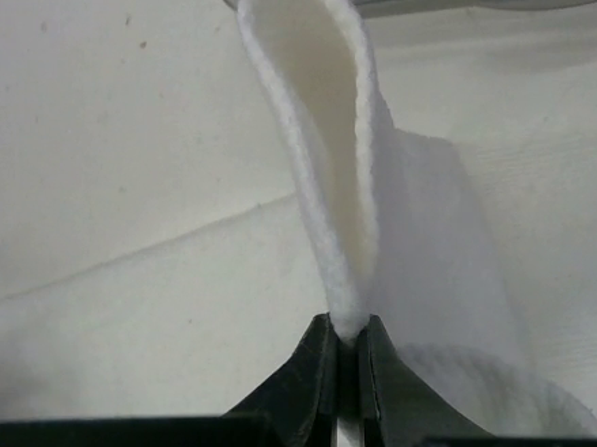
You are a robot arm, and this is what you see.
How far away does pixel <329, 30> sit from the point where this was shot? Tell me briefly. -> Depth: 150 millimetres.
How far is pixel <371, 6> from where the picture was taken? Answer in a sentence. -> Pixel <371, 6> sits about 409 millimetres away.
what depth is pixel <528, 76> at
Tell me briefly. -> Somewhere near 368 millimetres.
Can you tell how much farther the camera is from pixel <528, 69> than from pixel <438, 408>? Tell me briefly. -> Close to 287 millimetres.
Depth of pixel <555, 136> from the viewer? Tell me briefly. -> Somewhere near 360 millimetres.
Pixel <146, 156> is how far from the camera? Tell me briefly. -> Maybe 480 millimetres.
